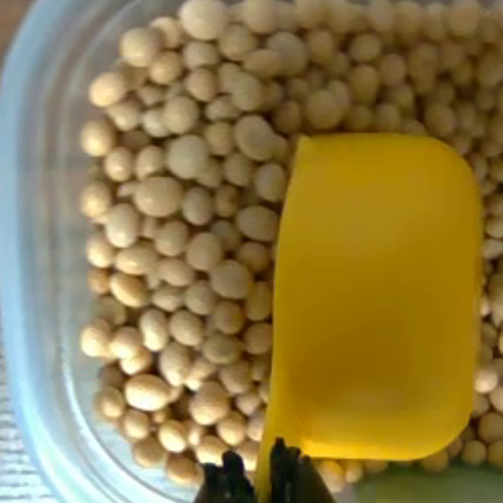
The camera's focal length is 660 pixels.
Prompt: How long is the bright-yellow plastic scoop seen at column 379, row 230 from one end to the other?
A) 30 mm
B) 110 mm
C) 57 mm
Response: C

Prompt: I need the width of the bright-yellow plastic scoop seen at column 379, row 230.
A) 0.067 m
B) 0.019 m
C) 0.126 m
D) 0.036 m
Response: D

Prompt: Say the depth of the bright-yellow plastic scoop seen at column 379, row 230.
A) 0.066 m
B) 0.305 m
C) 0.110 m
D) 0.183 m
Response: C

